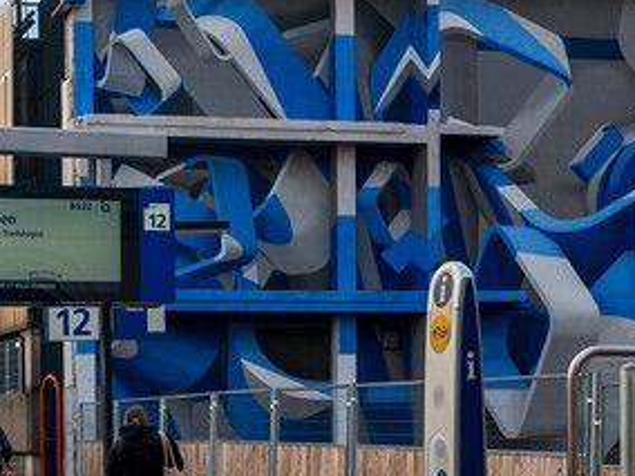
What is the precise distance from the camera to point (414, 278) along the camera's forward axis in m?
34.7

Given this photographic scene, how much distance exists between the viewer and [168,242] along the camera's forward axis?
654 inches

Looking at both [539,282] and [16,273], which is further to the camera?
[539,282]

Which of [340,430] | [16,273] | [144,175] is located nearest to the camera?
[16,273]

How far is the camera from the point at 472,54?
35.4m

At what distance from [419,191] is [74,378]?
7.45m

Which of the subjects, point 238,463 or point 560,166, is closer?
point 238,463

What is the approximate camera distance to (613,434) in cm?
1306

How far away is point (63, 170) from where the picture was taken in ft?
112

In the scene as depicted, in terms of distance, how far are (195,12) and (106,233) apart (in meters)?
17.5

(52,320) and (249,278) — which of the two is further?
(249,278)

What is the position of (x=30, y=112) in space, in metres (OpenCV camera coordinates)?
(-5.77, -2.53, 36.16)

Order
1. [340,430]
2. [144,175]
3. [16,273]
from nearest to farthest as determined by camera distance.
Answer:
[16,273] < [340,430] < [144,175]

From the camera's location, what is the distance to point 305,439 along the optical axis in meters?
22.6

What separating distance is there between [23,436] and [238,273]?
243 inches

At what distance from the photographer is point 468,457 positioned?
7.61 m

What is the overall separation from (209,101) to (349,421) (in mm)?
14021

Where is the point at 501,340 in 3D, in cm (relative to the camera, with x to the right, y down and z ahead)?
(353, 198, 3516)

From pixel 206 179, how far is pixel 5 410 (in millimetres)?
7905

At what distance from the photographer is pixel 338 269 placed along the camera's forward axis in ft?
111

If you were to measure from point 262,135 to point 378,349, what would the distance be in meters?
4.76

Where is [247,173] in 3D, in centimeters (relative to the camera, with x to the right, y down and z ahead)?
(-130, -120, 3354)

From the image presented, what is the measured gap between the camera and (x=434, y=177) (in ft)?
112
